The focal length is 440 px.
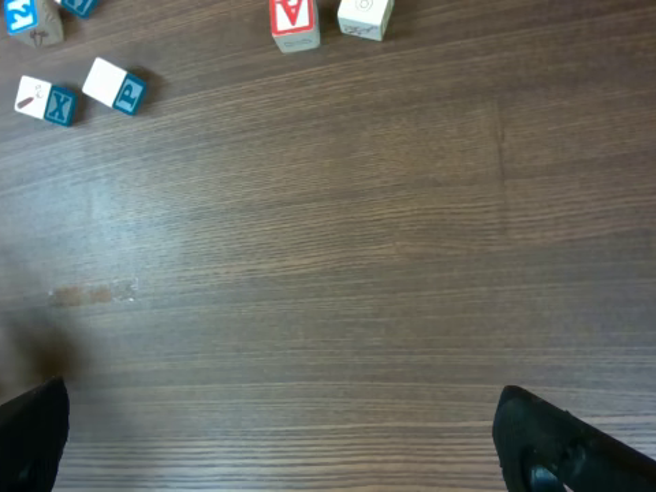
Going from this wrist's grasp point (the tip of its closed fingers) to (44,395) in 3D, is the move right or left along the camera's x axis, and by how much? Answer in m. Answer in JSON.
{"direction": "left", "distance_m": 0.046}

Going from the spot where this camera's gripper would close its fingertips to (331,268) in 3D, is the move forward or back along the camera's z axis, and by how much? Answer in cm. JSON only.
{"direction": "forward", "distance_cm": 24.0}

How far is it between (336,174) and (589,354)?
0.210m

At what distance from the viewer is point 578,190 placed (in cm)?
31.1

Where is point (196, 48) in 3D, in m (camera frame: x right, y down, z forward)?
(-0.105, -0.158, 0.344)

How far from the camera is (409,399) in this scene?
1.082 feet

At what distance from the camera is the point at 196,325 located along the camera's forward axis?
13.77 inches

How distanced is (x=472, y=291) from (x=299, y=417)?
0.159 meters

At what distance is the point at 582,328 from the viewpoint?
1.028 feet

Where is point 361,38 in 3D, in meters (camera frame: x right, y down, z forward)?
(0.024, -0.151, 0.327)

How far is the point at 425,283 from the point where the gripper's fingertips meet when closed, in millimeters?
245

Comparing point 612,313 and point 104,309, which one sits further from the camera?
point 104,309

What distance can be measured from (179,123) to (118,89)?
52mm

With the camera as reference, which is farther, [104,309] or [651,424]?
[104,309]

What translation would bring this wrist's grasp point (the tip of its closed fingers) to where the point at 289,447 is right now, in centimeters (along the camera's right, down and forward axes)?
(-2.0, 12.2, 24.9)

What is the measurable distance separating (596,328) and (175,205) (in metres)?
0.315

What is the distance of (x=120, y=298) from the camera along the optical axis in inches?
14.11

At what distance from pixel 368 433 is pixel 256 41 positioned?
12.20 inches

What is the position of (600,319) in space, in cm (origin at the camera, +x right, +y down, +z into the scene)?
(17.9, 4.8, 31.2)

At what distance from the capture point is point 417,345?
328mm

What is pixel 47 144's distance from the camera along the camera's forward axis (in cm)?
36.4

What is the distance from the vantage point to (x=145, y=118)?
351 millimetres

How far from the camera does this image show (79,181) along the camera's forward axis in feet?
1.183

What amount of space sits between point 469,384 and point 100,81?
0.354 meters
